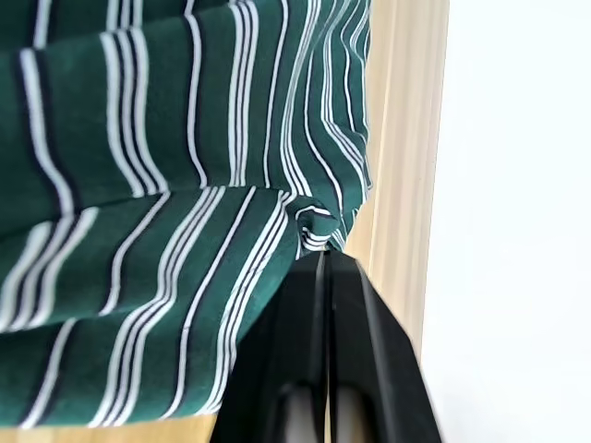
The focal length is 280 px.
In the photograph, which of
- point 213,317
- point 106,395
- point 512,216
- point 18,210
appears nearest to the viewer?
point 18,210

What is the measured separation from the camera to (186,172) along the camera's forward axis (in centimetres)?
9.1

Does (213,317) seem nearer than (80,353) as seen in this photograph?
No

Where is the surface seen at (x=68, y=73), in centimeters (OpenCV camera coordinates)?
(-5.2, -3.6, 6.2)

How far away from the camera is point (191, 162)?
0.302ft

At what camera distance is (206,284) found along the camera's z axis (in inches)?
4.12

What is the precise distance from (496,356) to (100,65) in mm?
724

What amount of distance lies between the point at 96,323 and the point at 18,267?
0.090 ft

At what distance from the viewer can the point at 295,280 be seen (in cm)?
7.3

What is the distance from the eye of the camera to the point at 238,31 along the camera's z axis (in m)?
0.091

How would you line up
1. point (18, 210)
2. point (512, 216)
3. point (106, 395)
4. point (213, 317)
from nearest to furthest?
point (18, 210)
point (106, 395)
point (213, 317)
point (512, 216)

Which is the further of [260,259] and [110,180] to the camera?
[260,259]

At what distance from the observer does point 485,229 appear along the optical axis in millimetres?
585

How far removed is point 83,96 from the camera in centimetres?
6.5

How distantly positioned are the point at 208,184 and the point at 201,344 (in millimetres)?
59

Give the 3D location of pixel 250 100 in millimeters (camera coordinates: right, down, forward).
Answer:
(-21, -58, 121)

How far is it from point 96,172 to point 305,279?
6.0cm

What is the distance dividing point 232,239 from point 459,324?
638 mm

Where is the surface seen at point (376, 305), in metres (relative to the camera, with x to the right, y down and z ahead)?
(0.018, 0.016, 0.066)

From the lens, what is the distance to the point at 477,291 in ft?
1.930

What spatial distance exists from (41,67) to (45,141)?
0.050ft

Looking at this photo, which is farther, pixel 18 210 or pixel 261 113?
pixel 261 113

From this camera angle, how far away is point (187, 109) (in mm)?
87
